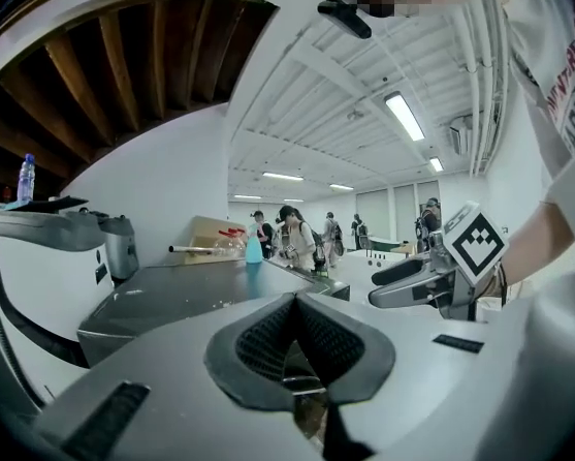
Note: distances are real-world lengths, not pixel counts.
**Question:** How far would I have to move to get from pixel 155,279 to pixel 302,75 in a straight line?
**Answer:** 2.08 m

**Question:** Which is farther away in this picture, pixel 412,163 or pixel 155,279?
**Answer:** pixel 412,163

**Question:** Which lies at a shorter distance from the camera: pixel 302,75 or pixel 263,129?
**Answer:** pixel 302,75

